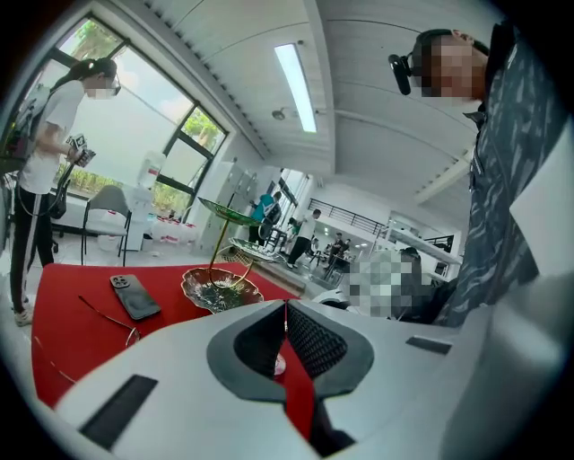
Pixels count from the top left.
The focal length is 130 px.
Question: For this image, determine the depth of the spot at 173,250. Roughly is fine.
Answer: About 1.9 m

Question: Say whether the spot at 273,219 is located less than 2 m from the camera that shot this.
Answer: No

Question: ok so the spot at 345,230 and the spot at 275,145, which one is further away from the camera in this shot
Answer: The spot at 345,230

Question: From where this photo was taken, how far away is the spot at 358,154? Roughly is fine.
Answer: About 2.2 m

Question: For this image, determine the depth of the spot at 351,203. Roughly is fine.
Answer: About 4.6 m

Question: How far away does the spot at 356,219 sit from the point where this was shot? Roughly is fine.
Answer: About 4.6 m

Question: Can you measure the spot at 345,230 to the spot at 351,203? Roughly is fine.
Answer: About 1.0 m

